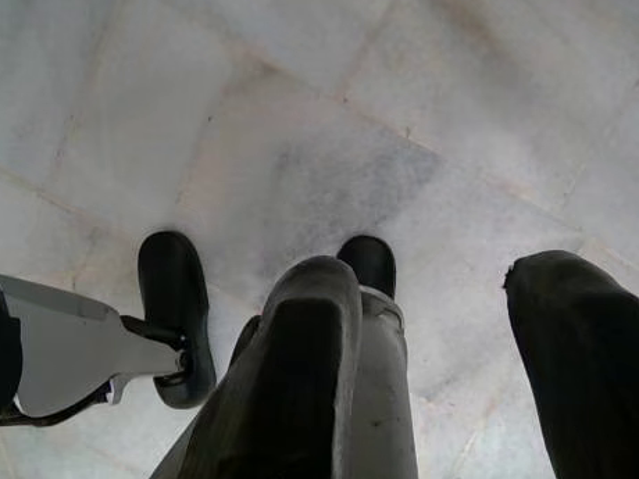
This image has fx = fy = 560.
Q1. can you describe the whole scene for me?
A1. the camera looks down at a pale, marble-like tiled floor with grey and brownish marks. several dark and grey parts stick up from the bottom of the view, including a rounded grey and black piece in the middle and a dark one on the right. on the left, a light grey arm-like part reaches a long black rounded pad.

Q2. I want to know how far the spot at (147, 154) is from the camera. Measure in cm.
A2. around 66.5 cm

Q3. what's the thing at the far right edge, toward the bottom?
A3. a dark, rounded finger-like part

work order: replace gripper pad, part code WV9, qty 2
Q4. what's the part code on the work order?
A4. WV9

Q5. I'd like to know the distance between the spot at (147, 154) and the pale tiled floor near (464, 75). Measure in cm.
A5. around 37.4 cm

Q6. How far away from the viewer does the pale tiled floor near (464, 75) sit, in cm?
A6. around 61.5 cm

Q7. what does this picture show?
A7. a downward view of a light stone-tiled floor with black and grey gripper-like parts in the lower half.

